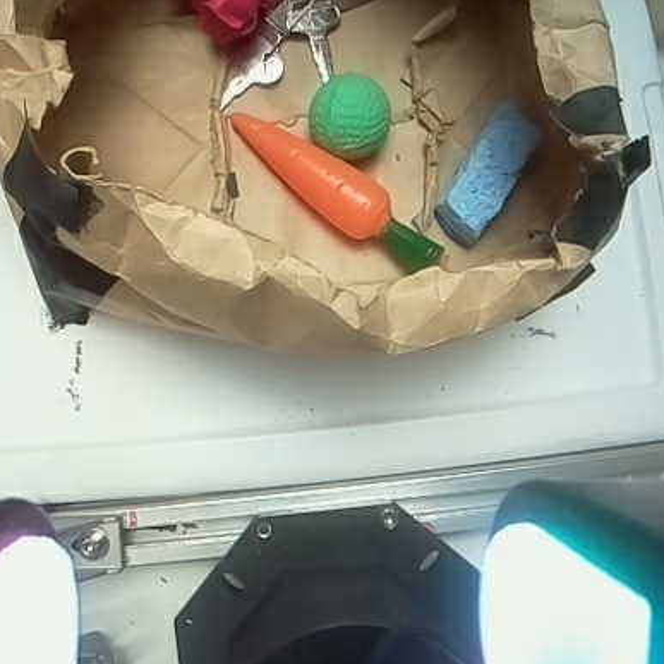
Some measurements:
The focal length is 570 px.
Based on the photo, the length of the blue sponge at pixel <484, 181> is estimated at 7.2 centimetres.
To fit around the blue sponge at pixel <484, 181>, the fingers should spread 2.7 centimetres.
